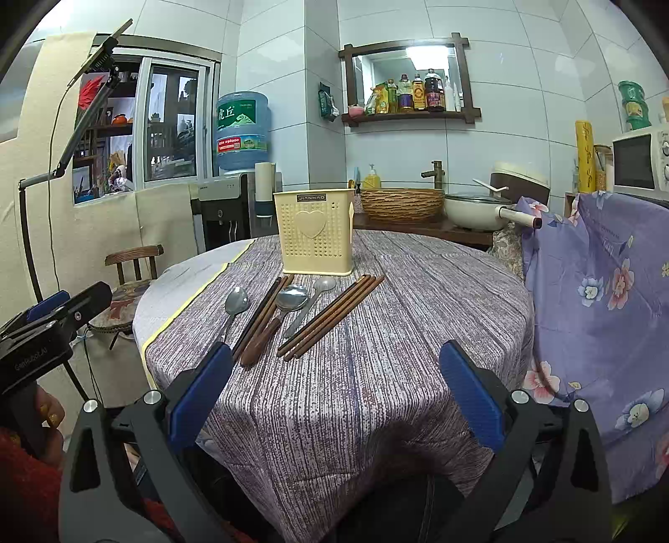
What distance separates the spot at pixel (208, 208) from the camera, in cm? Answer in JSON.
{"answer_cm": 109.0}
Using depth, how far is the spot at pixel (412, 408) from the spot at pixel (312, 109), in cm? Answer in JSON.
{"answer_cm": 125.9}
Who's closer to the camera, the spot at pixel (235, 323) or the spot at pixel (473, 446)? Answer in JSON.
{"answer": "spot at pixel (473, 446)"}
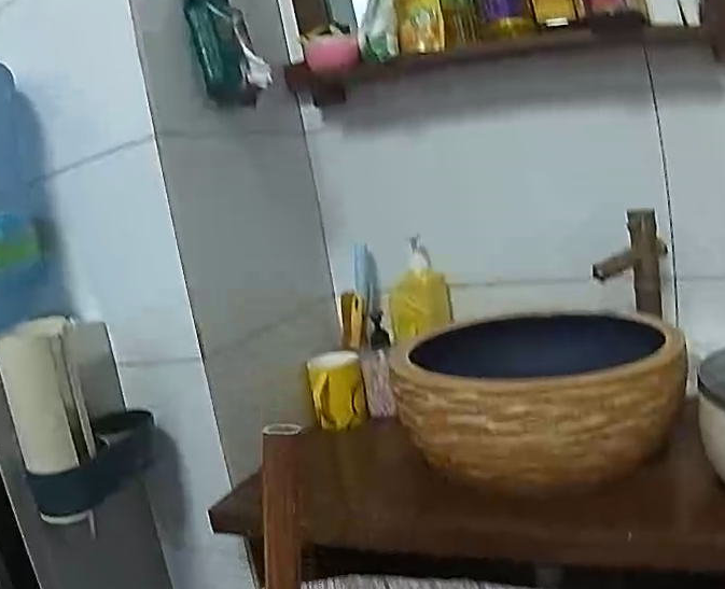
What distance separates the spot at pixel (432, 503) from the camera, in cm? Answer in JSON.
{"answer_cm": 72.5}
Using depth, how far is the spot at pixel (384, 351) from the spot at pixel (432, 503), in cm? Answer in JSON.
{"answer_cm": 33.4}
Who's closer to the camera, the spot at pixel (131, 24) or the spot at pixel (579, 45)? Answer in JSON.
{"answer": "spot at pixel (131, 24)"}
